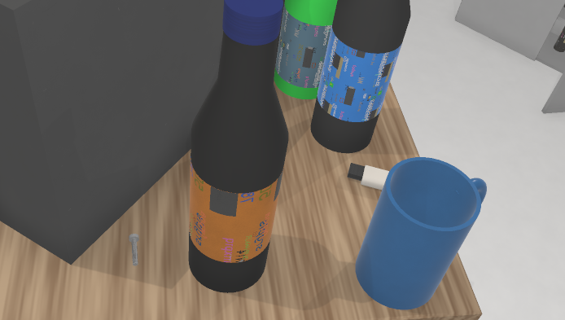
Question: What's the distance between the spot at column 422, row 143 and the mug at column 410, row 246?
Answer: 58.5 inches.

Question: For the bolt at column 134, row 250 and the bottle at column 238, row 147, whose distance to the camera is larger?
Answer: The bolt.

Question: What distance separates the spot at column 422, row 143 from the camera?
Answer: 73.1 inches.

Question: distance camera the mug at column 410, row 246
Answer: 16.3 inches.

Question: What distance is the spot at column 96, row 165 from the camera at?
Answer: 16.9 inches.

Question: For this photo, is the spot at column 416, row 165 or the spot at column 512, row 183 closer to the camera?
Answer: The spot at column 416, row 165.

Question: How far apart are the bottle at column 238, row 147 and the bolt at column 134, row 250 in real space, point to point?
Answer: 6.4 inches.

